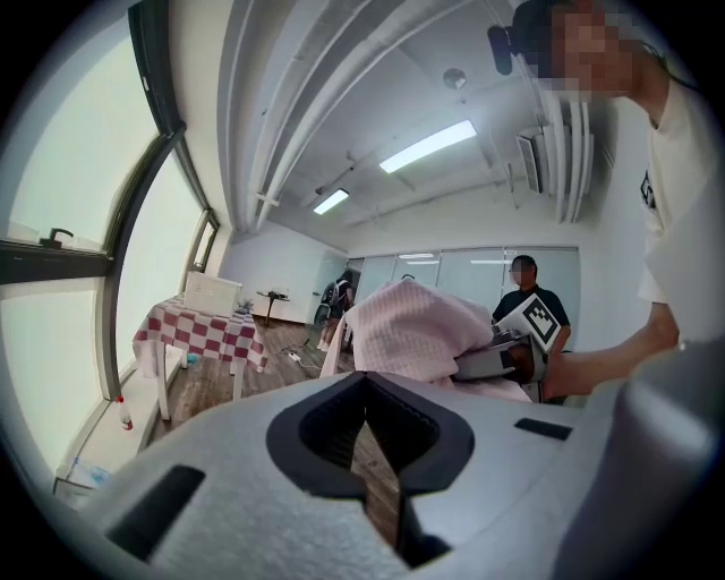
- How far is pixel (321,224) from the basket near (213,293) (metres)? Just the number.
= 4.43
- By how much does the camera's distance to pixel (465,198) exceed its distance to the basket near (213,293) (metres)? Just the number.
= 1.89
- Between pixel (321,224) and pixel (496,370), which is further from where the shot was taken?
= pixel (321,224)
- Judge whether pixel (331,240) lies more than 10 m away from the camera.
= Nope
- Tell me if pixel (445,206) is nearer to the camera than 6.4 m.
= Yep
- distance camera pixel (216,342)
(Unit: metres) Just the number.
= 0.78
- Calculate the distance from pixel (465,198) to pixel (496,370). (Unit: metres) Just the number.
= 3.60
